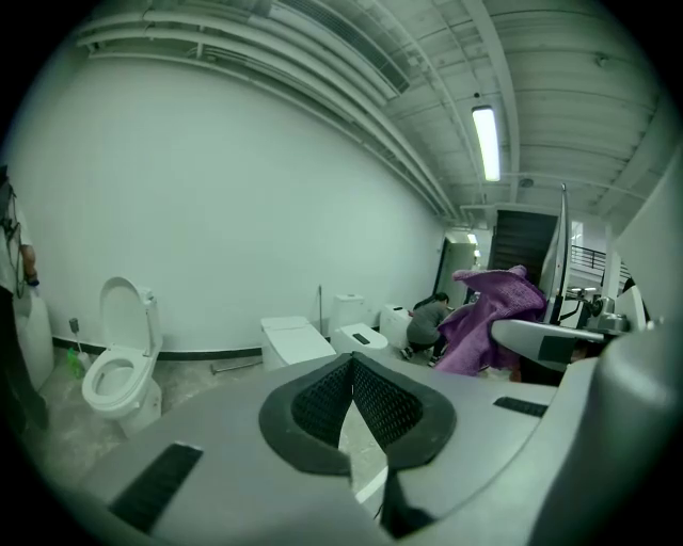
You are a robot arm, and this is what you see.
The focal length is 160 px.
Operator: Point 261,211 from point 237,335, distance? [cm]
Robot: 122.6 cm
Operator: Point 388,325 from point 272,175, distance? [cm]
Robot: 250.4 cm
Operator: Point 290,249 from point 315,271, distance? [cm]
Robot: 38.9 cm
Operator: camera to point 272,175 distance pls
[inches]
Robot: 52.0 in
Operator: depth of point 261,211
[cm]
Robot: 134.1 cm
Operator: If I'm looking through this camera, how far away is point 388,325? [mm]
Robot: 2454 mm
